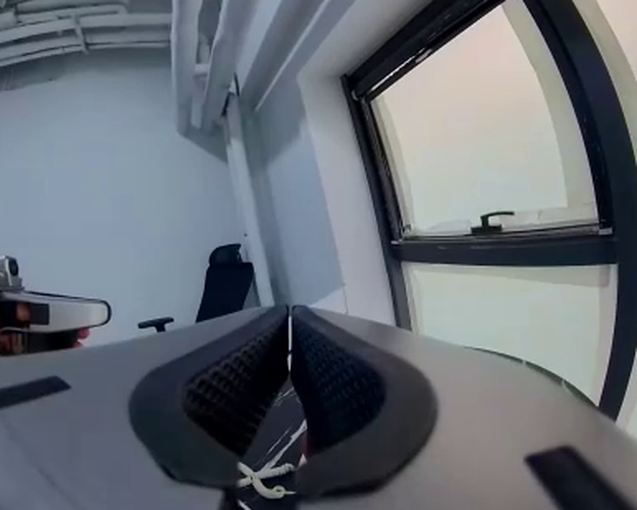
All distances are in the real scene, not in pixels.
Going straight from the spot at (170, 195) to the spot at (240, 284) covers 0.87 meters.
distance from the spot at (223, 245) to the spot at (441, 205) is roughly 1.55 meters
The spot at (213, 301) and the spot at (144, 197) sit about 0.92 meters from each other.
